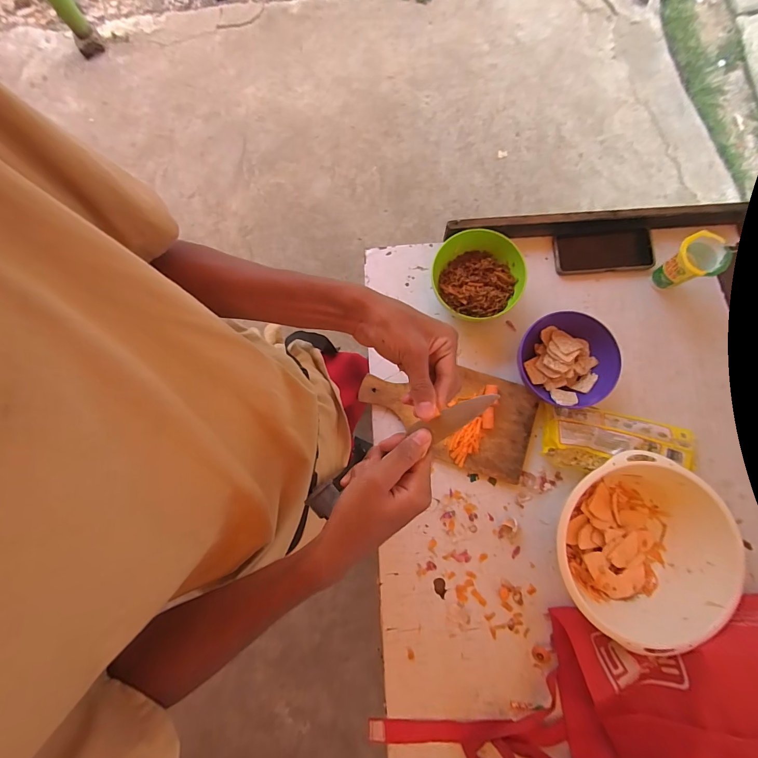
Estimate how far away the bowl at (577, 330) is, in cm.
58.6
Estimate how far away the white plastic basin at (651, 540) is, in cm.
53.4
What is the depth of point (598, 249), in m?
0.64
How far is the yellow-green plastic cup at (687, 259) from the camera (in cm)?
59.5
